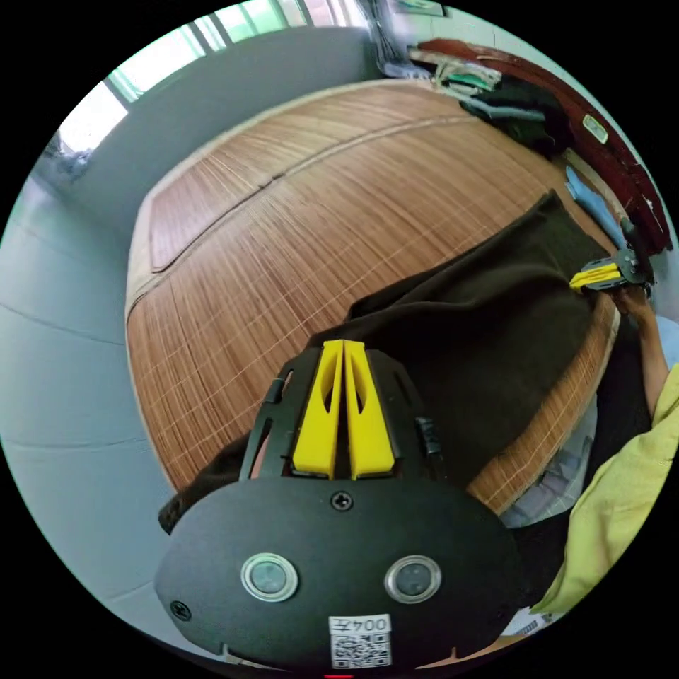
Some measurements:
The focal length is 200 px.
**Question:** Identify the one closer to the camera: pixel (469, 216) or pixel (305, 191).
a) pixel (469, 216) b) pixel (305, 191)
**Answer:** a

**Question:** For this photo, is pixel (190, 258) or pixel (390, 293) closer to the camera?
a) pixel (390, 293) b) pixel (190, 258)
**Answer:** a

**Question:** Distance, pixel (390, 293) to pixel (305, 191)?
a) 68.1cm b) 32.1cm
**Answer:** b

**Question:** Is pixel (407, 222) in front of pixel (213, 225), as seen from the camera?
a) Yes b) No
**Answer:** a

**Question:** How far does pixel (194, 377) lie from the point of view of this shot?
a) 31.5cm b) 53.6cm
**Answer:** a

